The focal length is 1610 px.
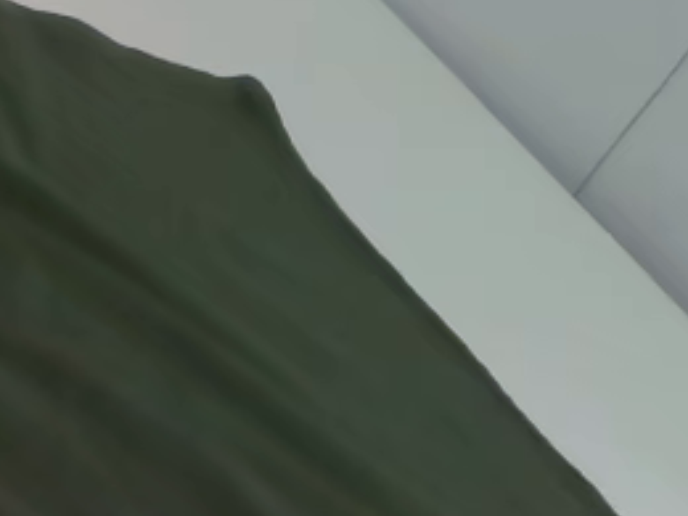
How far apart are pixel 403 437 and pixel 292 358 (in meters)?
0.045

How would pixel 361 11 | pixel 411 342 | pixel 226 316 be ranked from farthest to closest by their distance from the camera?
pixel 361 11
pixel 411 342
pixel 226 316

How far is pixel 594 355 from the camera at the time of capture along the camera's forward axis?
764 mm

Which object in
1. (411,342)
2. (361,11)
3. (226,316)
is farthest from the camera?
(361,11)

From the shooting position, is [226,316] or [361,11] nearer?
[226,316]

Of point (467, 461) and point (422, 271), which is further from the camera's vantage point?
point (422, 271)

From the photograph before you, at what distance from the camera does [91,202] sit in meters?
0.534

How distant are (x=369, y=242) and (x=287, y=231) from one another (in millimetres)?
63

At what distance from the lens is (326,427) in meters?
0.496

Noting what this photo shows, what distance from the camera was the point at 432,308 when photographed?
0.670 metres

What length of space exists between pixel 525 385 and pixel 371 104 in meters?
0.268

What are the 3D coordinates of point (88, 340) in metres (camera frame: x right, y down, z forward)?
(-0.071, 0.023, 0.459)

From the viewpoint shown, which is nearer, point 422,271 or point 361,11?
point 422,271

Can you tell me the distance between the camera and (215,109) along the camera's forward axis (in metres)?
0.694

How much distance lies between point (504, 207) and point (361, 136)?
11.0cm

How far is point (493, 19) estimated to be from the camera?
1131mm

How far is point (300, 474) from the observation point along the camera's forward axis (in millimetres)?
468

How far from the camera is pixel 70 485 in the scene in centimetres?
39.2

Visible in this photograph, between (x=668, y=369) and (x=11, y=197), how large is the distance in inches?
16.95

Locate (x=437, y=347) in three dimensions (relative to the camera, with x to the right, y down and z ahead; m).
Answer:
(0.037, 0.035, 0.629)

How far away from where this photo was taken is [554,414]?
659 mm

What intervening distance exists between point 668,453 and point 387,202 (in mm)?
173

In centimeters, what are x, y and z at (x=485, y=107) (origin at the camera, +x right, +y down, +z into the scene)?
(9.9, -10.6, 112.8)
